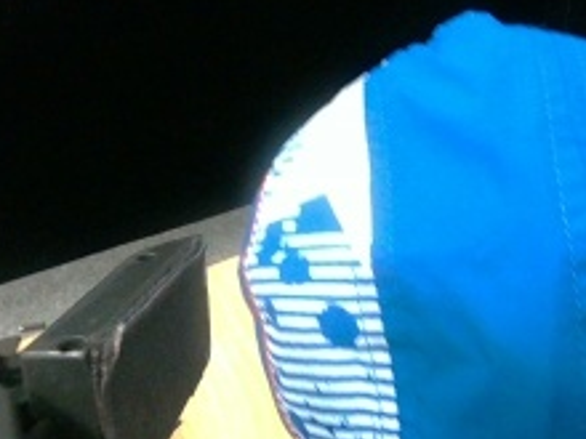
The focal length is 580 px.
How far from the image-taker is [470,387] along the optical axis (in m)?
0.121

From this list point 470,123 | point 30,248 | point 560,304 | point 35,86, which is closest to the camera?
point 560,304

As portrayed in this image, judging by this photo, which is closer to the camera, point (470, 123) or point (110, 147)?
point (470, 123)

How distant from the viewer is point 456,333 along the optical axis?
0.397 feet

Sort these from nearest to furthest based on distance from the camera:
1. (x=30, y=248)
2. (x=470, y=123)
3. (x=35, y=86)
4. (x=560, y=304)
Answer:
(x=560, y=304)
(x=470, y=123)
(x=35, y=86)
(x=30, y=248)

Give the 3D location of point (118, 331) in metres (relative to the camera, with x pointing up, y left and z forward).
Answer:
(-0.014, 0.021, 0.073)

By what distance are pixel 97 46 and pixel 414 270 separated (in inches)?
45.93

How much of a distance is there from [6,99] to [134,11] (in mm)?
295

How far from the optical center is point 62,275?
149.3 cm

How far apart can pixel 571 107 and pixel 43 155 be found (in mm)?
1279

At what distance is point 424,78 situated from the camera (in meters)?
0.152

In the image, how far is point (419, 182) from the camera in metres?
0.134

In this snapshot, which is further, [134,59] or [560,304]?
[134,59]

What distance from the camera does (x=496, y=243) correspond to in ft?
0.395

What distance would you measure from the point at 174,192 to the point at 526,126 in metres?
1.335

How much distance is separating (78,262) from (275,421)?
1.239 meters

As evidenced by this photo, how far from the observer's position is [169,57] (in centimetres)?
122.8

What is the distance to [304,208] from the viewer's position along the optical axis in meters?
0.149

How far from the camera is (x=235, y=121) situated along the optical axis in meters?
1.360

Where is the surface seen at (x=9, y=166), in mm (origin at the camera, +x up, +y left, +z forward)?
(106, 568, 1260)

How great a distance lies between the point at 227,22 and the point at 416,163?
3.797 feet

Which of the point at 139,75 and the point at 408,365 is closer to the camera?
the point at 408,365

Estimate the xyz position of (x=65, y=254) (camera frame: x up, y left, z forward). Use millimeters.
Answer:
(-84, 526, 1430)
